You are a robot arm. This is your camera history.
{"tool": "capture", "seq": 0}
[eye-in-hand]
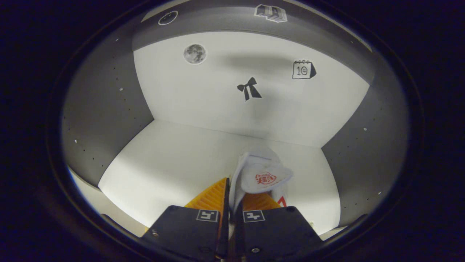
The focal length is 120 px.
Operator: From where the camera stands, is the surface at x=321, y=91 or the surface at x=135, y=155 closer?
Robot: The surface at x=321, y=91
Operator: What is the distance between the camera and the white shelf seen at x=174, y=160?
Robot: Approximately 19.6 centimetres
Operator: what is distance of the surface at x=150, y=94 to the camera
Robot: Approximately 21.0 centimetres
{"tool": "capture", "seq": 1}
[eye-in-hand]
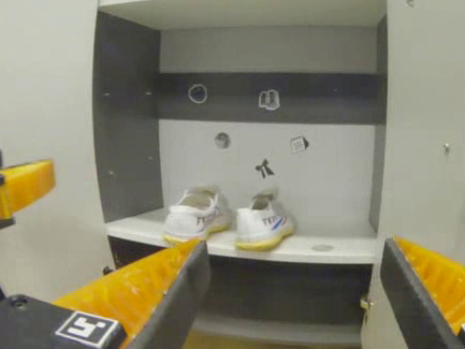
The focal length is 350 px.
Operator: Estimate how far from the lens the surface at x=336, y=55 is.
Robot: Approximately 65.2 centimetres
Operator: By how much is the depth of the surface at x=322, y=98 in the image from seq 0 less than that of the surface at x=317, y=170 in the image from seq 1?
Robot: 57.6 centimetres
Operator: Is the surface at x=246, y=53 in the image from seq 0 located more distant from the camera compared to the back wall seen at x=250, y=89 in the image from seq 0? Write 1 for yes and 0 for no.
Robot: 0
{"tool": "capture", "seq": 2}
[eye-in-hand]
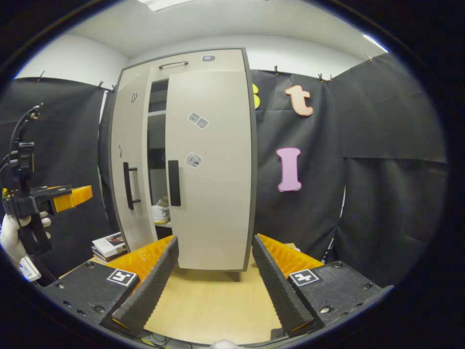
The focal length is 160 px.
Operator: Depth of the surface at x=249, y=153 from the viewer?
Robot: Approximately 45.1 centimetres
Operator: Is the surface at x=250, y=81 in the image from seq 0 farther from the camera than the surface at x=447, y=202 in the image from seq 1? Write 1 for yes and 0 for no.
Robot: 0
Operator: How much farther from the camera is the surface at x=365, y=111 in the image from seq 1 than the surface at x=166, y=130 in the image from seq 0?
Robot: 40.6 centimetres
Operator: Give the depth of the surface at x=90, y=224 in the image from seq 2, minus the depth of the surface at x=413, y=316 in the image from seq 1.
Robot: 68.0 centimetres
